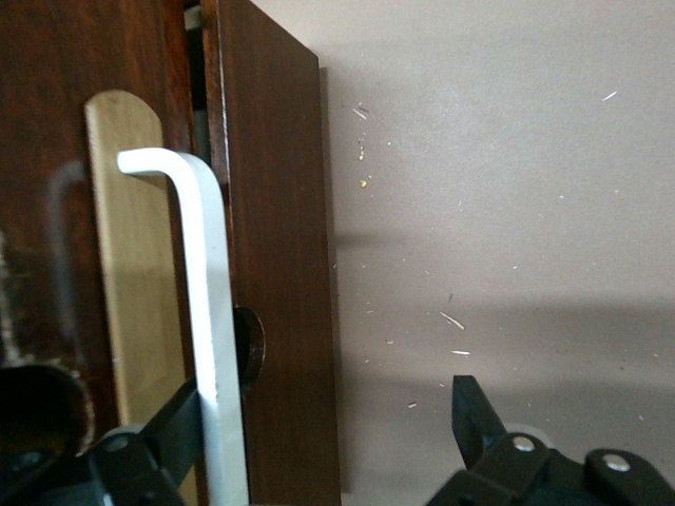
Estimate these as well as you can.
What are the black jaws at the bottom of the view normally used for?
Gripping and holding objects.
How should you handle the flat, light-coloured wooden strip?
Grip it gently by its flat faces and avoid bending it, so it doesn't snap.
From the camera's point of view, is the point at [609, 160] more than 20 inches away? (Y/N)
N
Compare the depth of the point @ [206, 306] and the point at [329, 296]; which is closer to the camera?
the point @ [206, 306]
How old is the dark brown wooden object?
Can't tell from the photo.
